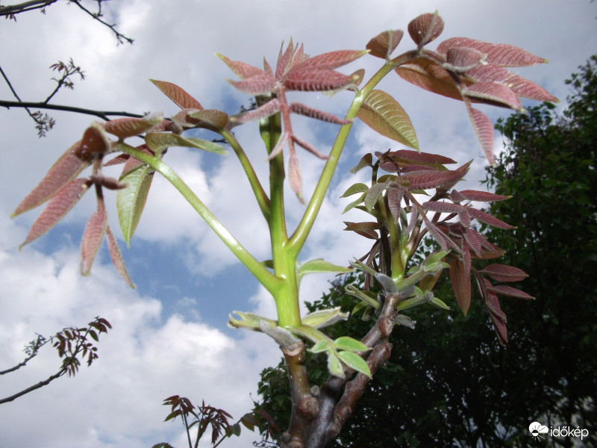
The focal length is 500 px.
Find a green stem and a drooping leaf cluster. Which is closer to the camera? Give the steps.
Green stem: at (336, 153), depth ≈ 29.9 cm
Drooping leaf cluster: at (420, 222), depth ≈ 36.0 cm
Comparison: 29.9 < 36.0
Closer to the camera: green stem
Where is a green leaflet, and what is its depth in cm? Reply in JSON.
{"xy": [179, 141], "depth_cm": 28.2}
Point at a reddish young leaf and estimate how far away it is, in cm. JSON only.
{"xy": [494, 52], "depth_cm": 28.4}
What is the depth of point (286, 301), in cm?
27.3
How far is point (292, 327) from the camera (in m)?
0.27
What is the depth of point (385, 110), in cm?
33.6
